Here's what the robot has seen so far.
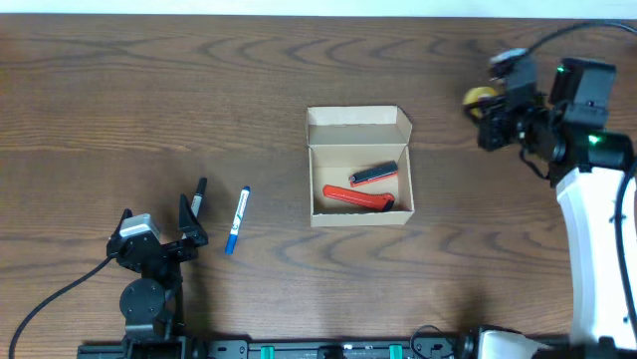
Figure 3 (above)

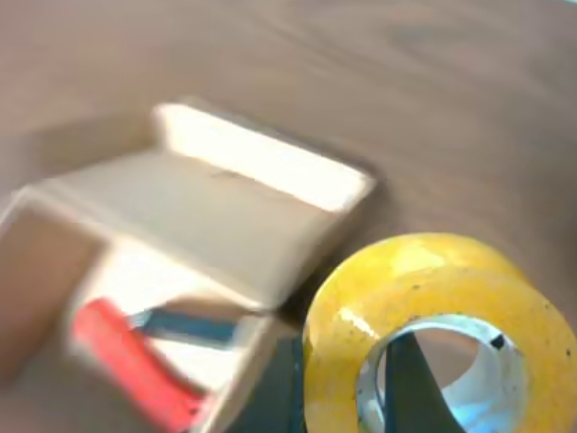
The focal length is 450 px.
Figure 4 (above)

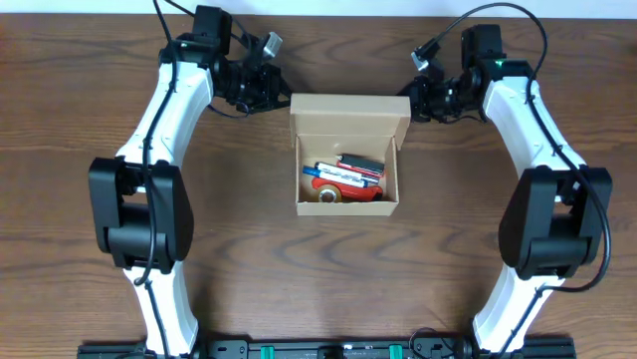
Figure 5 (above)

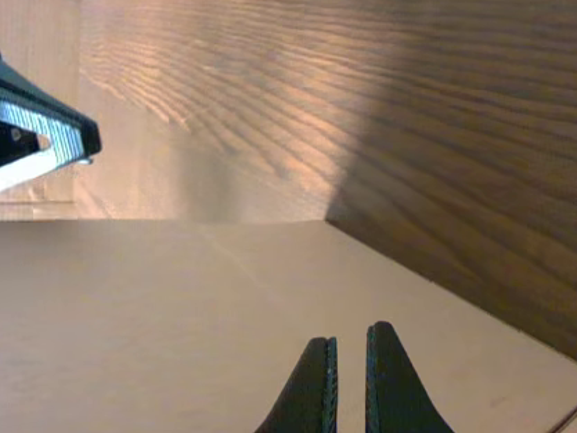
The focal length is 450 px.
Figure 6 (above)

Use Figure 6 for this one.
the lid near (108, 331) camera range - 0.149m
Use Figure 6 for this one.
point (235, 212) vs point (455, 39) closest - point (455, 39)
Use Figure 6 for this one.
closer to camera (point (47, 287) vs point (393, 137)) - point (47, 287)
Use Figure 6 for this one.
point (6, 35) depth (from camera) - 0.794m
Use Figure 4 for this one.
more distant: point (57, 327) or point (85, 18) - point (85, 18)
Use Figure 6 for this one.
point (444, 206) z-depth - 0.231m
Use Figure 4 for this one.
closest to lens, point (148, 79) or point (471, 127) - point (471, 127)
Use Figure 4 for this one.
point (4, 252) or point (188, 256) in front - point (188, 256)
